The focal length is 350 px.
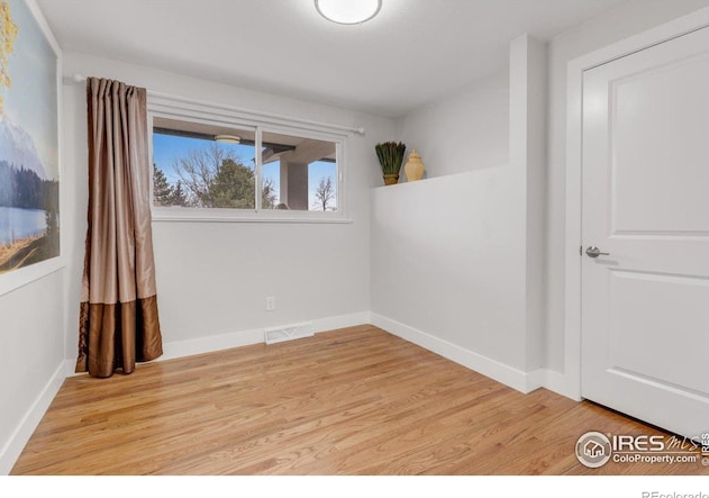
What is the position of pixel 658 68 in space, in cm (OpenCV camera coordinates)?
(152, -90, 175)

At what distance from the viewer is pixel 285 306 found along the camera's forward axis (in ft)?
11.0

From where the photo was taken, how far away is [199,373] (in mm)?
2533

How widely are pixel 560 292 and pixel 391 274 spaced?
1.60 meters

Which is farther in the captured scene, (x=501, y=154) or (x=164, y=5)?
(x=501, y=154)

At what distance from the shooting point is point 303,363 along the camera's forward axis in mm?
2729

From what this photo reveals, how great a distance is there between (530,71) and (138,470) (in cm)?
299

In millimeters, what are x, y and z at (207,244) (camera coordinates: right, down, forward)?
(-1245, -38, 2966)

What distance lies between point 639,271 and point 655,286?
10 centimetres

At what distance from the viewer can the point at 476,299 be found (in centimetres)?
260

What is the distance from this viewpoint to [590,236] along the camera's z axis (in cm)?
205

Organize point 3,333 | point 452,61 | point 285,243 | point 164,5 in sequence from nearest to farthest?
point 3,333, point 164,5, point 452,61, point 285,243

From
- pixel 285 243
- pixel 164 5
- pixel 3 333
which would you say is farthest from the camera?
pixel 285 243

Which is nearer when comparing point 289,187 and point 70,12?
point 70,12

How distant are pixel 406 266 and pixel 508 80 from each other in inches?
68.4

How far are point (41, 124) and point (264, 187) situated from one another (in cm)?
162

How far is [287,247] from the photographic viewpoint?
3346mm

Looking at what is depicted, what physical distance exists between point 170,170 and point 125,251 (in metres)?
0.79

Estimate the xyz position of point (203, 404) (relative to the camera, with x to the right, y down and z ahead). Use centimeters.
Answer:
(-90, 93, 210)

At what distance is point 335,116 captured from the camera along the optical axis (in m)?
3.54

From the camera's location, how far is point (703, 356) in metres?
1.65

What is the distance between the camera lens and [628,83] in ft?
6.13

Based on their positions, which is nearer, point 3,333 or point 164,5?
point 3,333
